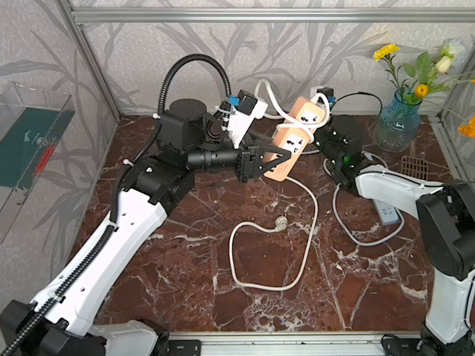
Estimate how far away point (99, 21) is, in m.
0.990
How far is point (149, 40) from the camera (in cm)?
104.5
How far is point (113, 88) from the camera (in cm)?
117.7
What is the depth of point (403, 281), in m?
0.861
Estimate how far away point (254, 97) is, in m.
0.568
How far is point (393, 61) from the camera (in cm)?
101.8
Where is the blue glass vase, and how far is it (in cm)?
(397, 124), 104.8 cm
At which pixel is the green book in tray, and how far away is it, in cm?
(17, 157), 68.6 cm
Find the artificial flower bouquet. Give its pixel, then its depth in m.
(415, 83), 1.018 m
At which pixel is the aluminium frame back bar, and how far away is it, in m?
(469, 16), 0.962 m
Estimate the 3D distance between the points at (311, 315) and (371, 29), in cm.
80.9
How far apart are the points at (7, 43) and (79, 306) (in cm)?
65.2
